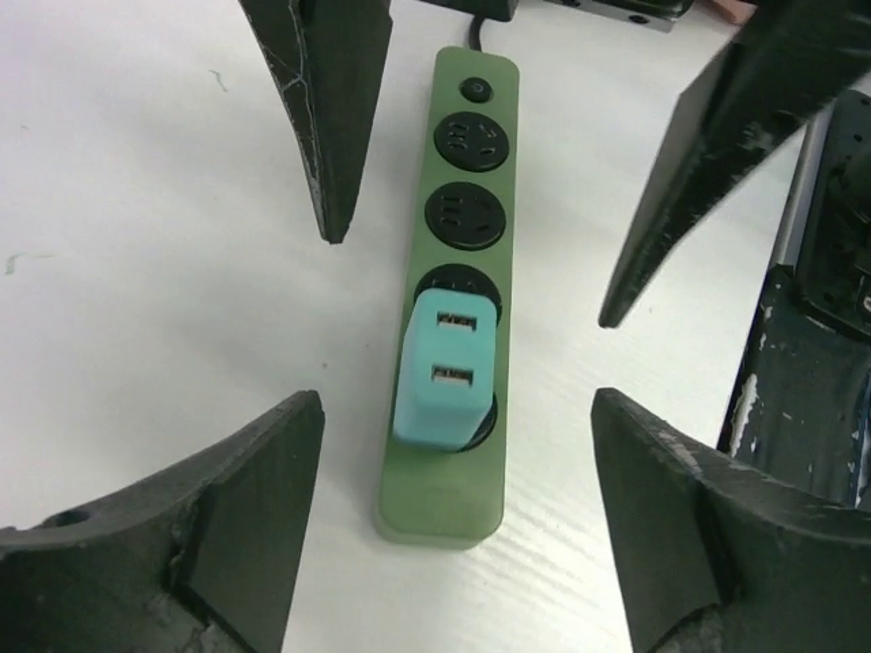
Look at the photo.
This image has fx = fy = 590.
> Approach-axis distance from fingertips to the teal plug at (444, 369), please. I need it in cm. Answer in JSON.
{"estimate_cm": 2.2}
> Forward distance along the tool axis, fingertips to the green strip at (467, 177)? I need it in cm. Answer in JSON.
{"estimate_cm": 14.9}
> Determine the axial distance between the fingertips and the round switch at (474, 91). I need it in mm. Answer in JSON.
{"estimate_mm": 202}
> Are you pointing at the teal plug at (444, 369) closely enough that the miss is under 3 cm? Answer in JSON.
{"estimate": true}
